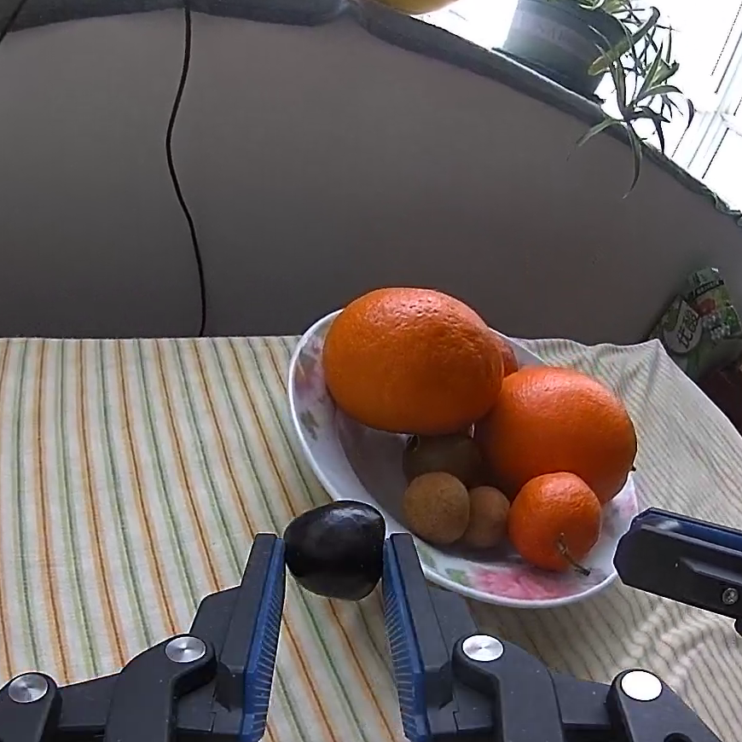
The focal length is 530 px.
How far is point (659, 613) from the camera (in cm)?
21.3
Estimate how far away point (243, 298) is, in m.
0.462
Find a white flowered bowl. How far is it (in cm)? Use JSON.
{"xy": [350, 458], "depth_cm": 20.6}
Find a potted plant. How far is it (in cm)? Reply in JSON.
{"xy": [582, 31], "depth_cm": 39.6}
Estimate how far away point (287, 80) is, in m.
0.325
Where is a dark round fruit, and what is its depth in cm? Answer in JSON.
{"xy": [336, 539], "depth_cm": 11.6}
